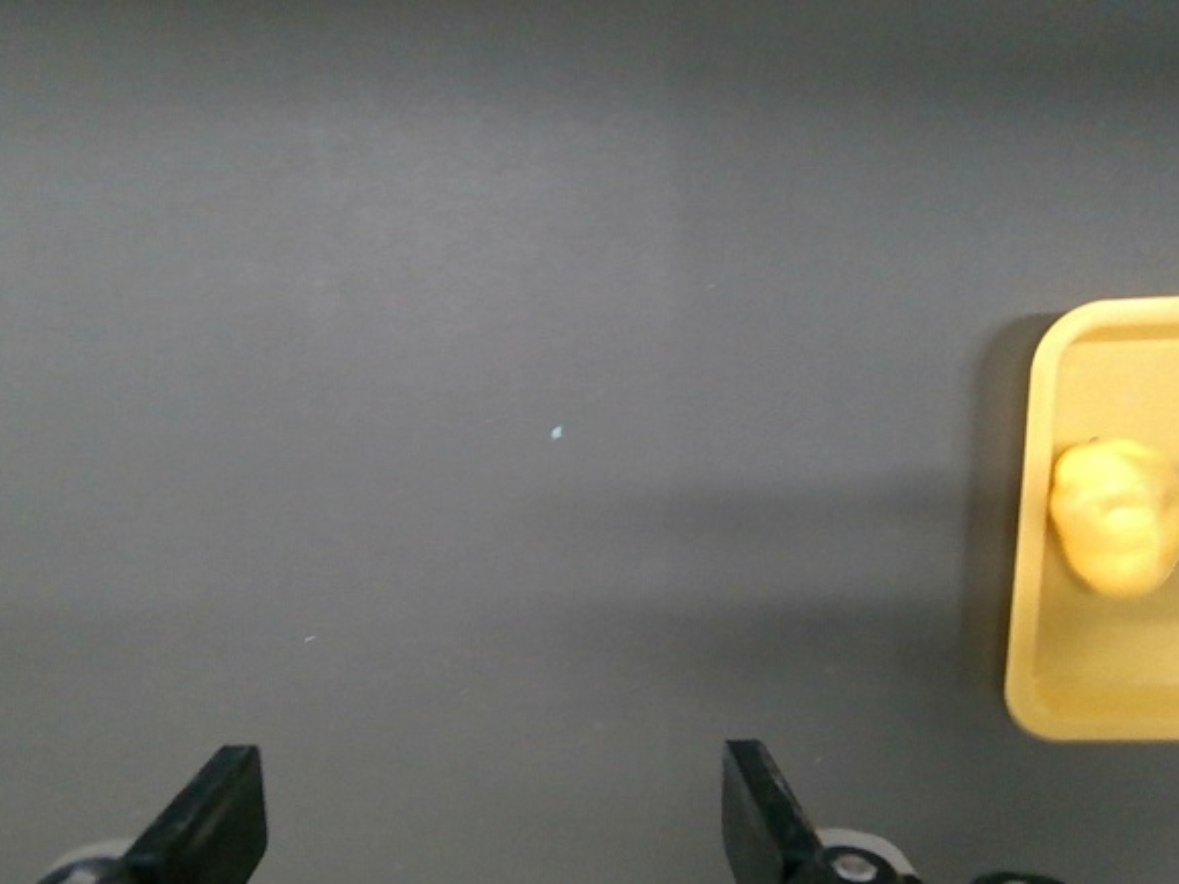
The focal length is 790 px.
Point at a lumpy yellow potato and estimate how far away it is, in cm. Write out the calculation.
Pixel: (1119, 517)
Edge pixels: (1119, 439), (1119, 596)
Apparent span = 596 - 439 = 157 px
True span ≈ 8.8 cm
Depth = focal length × true span / apparent span = 790 × 8.8 / 157 = 44.3 cm
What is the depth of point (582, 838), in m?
0.549
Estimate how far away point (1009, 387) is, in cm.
46.6
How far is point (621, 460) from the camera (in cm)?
49.2
